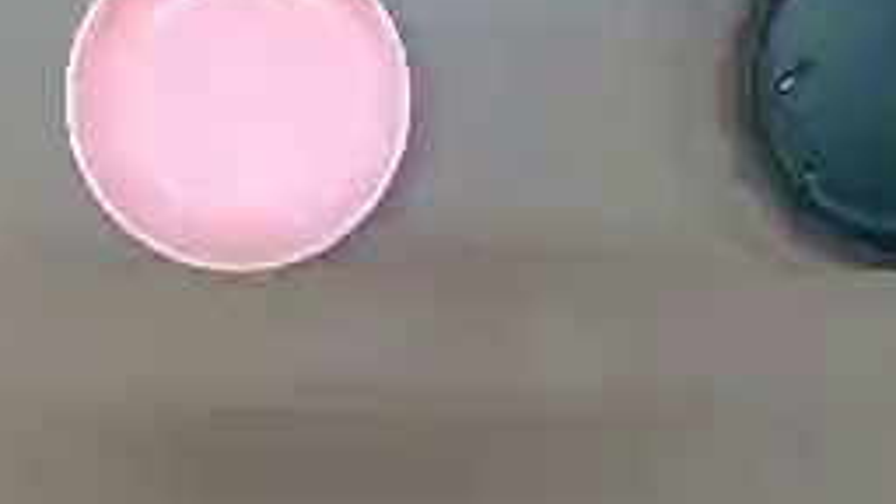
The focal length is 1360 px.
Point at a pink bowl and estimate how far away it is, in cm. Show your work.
Pixel: (239, 92)
Opposite edges: (68, 99), (407, 99)
Span in pixels = 407 − 68 = 339 px
True span ≈ 13.5 cm
Depth = focal length × true span / span in pixels = 1360 × 13.5 / 339 = 54.2 cm
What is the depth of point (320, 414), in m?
0.602
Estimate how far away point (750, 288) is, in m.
0.587
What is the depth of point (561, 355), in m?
0.594
